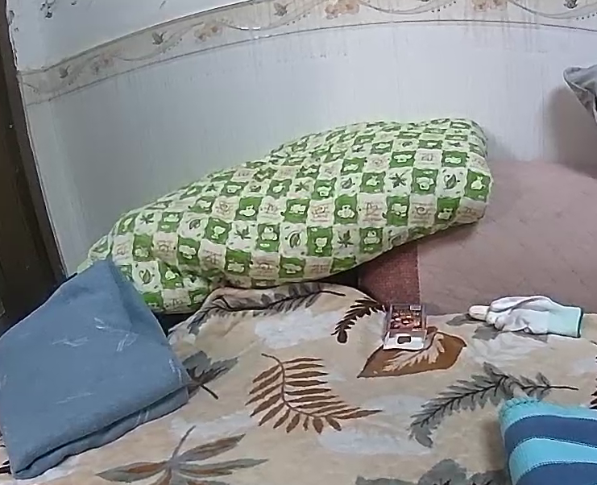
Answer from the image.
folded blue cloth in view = True
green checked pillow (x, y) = (300, 217)
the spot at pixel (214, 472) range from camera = 46.6 centimeters
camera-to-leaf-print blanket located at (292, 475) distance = 45.2 centimeters
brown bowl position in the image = Not in frame
